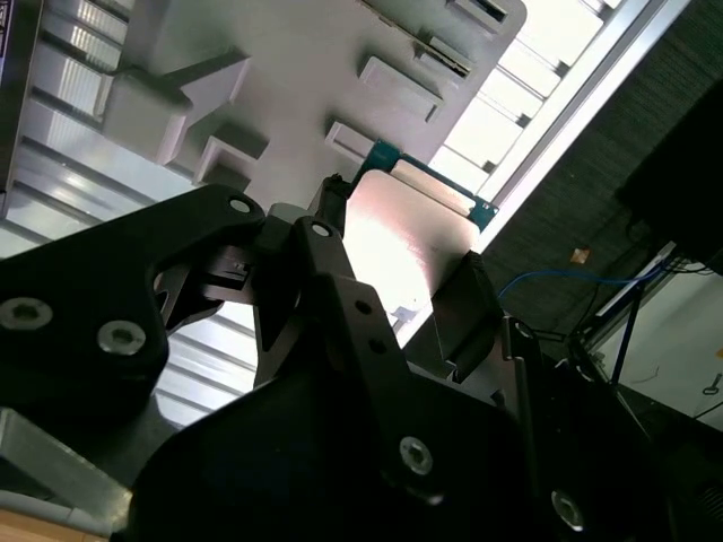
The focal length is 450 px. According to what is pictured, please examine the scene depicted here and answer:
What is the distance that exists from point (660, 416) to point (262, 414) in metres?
1.867

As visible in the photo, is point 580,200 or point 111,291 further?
point 580,200

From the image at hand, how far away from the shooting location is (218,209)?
0.346 ft

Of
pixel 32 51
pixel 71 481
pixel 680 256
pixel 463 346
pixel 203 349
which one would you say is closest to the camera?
pixel 71 481

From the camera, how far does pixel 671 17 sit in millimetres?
284

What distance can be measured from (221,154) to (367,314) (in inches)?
10.29

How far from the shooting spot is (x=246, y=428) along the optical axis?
6.7 centimetres

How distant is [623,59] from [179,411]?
499mm

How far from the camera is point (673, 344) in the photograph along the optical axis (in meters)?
1.325

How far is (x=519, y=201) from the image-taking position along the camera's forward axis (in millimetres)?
348

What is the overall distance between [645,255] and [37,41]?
4.912 feet

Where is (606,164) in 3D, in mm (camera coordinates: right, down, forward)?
(657, -276, 1185)

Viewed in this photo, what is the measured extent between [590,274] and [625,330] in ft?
0.772

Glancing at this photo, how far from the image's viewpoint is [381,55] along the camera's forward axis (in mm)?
290

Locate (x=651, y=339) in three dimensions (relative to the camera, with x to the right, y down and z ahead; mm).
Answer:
(864, 213, 1314)

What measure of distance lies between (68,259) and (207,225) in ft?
0.097

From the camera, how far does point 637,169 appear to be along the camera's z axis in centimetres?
119.6

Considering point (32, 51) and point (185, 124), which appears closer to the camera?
point (185, 124)

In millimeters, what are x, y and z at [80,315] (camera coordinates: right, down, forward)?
(-42, 7, 66)

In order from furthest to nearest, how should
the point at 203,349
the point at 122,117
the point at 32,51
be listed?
the point at 203,349, the point at 32,51, the point at 122,117

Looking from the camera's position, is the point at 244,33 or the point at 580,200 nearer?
the point at 244,33

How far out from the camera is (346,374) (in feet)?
0.258

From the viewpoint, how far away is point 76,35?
0.940 ft
